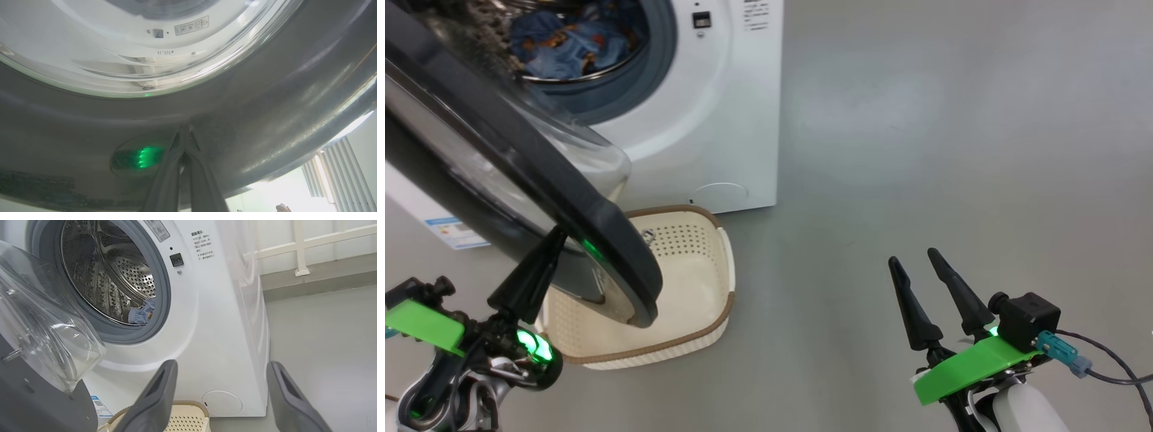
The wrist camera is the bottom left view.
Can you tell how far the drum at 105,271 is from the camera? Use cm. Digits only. 76.8
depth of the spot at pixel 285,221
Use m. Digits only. 0.967
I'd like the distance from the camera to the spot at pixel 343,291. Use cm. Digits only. 96.4
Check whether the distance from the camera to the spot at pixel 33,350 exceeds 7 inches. yes
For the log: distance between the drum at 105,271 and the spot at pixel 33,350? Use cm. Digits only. 52.1
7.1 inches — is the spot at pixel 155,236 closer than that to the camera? no
